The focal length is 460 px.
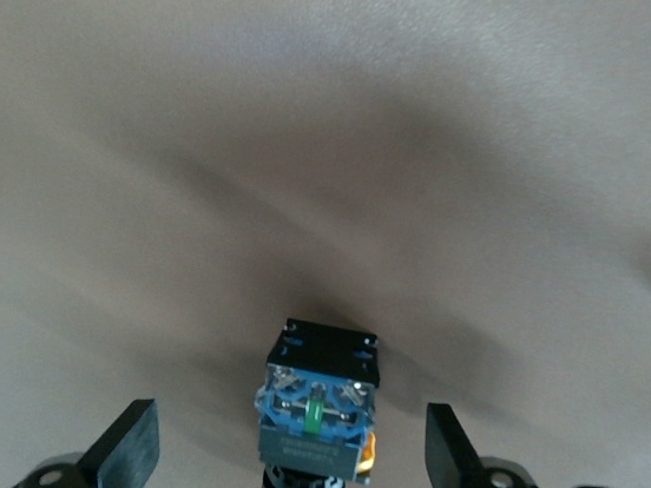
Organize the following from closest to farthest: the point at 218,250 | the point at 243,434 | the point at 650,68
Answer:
the point at 650,68
the point at 218,250
the point at 243,434

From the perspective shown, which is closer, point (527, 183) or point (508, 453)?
point (527, 183)

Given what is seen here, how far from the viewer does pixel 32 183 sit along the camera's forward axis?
151mm

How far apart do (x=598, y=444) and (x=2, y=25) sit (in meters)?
0.237

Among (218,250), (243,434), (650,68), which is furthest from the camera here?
(243,434)

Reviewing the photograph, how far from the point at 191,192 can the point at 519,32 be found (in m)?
0.105

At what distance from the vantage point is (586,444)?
0.160 m

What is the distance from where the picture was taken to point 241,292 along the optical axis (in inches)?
6.14

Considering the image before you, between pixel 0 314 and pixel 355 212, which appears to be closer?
pixel 355 212

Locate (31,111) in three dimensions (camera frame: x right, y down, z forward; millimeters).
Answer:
(-93, -42, 143)

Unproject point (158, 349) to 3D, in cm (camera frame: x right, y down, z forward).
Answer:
(-6.2, 3.9, 16.8)

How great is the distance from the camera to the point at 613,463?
16.1 cm

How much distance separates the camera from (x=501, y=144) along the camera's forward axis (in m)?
0.130

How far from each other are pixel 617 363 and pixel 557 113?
3.34 inches

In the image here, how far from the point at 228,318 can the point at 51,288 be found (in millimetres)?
66

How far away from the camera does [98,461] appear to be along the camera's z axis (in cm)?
11.4

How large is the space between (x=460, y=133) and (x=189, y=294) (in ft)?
0.337

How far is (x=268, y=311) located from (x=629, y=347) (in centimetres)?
11.9

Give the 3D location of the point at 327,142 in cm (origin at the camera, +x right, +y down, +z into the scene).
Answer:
(0.1, -3.0, 13.6)

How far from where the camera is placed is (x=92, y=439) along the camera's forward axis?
0.187 m

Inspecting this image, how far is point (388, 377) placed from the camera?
160mm

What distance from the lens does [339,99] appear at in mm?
131

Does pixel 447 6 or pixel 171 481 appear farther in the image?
pixel 171 481
